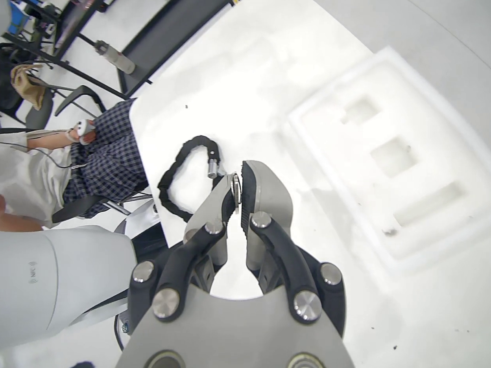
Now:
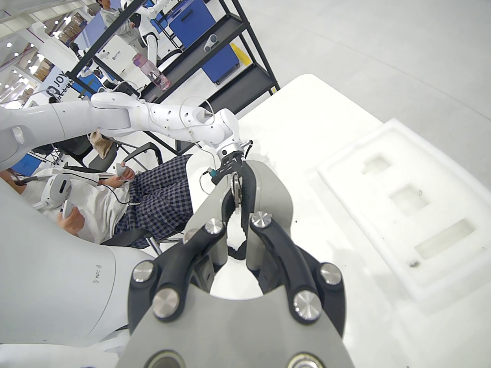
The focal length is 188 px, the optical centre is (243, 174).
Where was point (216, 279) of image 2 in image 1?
hidden
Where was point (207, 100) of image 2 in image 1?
[153, 19]
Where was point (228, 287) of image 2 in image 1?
hidden
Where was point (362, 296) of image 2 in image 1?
[331, 261]
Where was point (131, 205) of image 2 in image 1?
[74, 168]
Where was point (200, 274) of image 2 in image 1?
on the gripper
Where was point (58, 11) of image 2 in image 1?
out of view
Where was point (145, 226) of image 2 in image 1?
[97, 191]
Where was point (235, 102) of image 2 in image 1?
[188, 21]
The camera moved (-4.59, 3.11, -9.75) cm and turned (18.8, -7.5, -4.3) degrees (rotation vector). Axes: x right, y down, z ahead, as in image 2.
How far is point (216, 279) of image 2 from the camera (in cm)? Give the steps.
Match in image 1: hidden, so can't triangulate
Depth by eye ≈ 49.2 cm
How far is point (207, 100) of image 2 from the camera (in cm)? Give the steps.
Match in image 1: (153, 19)
Lens distortion: too large to triangulate
Depth by eye ≈ 144.5 cm
